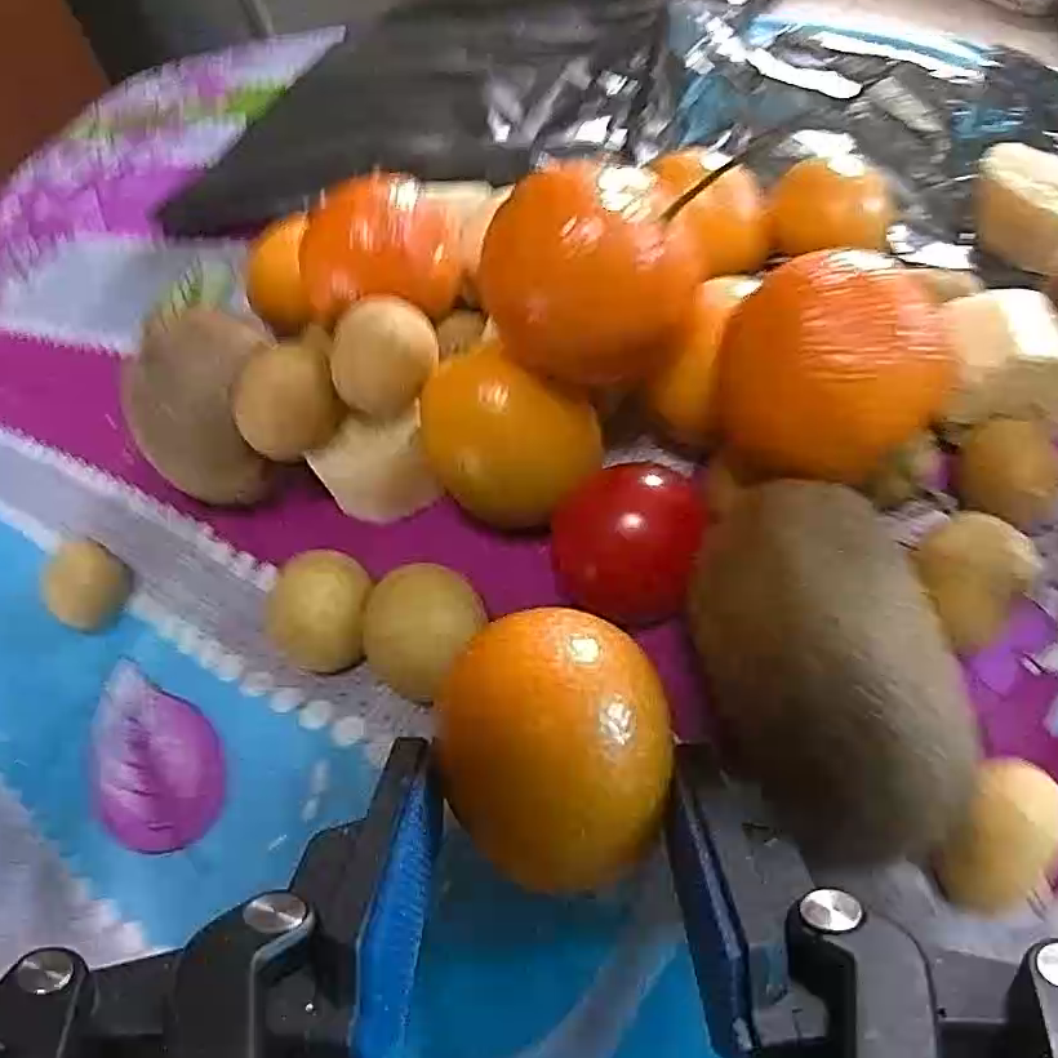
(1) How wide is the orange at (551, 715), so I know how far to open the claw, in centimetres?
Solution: 3.4 cm
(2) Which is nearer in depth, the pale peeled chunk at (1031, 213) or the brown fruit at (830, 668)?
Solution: the brown fruit
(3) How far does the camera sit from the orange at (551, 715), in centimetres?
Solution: 10.5 cm
